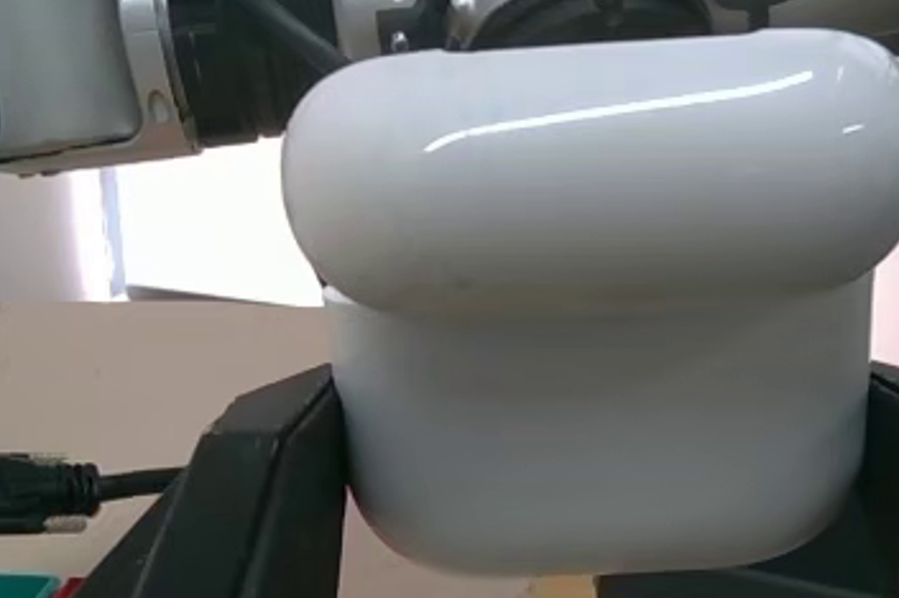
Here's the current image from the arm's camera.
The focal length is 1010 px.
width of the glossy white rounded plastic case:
1.8 inches.
